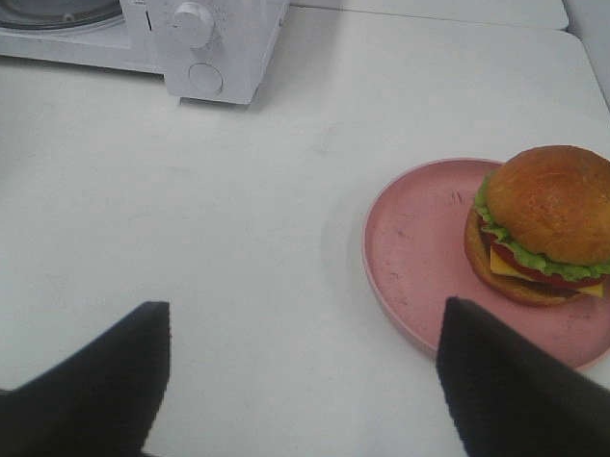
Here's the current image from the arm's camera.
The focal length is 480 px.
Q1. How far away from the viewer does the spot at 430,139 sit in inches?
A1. 20.0

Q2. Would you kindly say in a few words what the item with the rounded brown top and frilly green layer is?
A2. A burger, possibly a toy

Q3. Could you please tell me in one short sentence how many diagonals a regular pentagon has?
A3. A regular pentagon has five diagonals.

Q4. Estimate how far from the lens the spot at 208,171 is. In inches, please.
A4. 18.5

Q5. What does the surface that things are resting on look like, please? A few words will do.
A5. A smooth, plain white surface

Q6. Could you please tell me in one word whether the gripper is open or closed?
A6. Open

